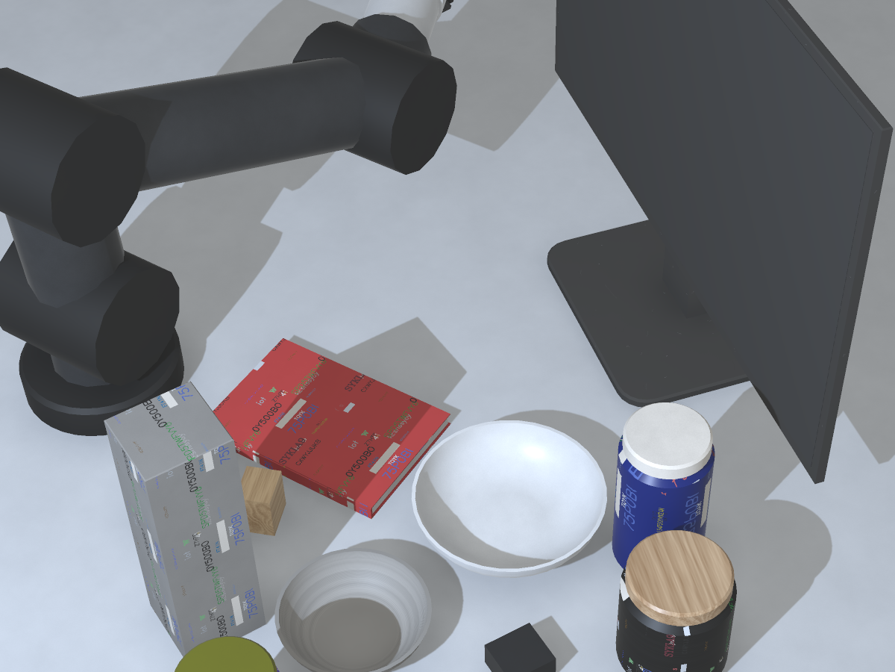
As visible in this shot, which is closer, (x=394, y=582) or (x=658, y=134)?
(x=394, y=582)

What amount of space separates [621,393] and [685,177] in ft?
0.64

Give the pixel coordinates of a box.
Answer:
(187, 517)

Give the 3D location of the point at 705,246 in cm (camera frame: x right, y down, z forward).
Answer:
(21.6, -7.5, 145.8)

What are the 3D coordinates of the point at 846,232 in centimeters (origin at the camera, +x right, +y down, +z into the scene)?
(27.3, -7.1, 119.3)

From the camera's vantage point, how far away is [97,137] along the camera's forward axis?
131.9 centimetres

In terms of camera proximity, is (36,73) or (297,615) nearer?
(297,615)

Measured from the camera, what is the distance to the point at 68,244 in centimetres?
138.3

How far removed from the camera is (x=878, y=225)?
1671 mm

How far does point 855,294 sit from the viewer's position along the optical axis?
1213 mm

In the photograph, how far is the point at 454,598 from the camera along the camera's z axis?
137.8 centimetres

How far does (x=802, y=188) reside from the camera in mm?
1245

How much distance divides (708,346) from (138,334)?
0.50 m

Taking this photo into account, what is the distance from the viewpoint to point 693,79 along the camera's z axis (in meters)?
1.39

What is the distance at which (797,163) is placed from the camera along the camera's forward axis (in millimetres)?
1241

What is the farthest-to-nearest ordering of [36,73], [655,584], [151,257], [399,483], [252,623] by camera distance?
[36,73]
[151,257]
[399,483]
[252,623]
[655,584]

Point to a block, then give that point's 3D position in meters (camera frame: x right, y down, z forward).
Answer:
(263,499), at (-0.148, 0.131, 1.400)

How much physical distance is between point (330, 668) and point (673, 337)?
0.45m

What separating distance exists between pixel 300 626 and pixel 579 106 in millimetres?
612
